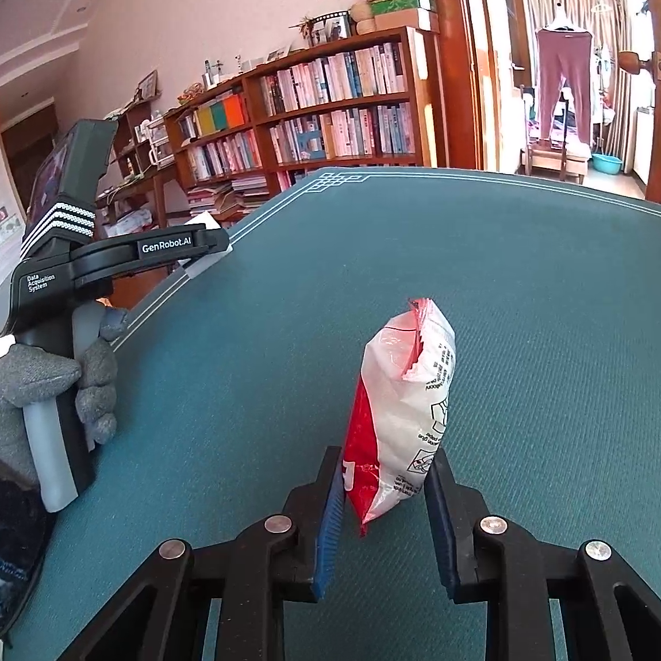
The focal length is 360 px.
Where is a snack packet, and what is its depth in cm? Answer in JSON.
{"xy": [396, 427], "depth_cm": 9.6}
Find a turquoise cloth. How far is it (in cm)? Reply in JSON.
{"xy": [648, 383], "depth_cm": 15.2}
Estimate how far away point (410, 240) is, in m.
0.281
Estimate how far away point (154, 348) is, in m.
0.240
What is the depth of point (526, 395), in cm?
16.3
